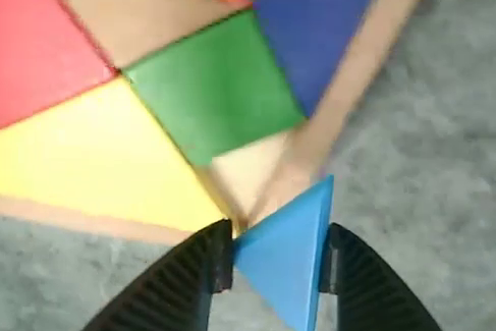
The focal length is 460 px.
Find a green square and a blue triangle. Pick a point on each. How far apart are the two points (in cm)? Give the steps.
Green square: at (217, 84), depth: about 12.5 cm
Blue triangle: at (293, 257), depth: about 11.6 cm
Offset in the image plane: about 4.9 cm
Depth offset = 12.5 - 11.6 = 0.9 cm
Distance = sqrt(offset in the image plane^2 + depth offset^2) = sqrt(4.9^2 + 0.9^2) = 5.0 cm
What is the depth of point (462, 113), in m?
0.149
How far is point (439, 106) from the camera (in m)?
0.146
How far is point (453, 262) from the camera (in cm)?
19.8
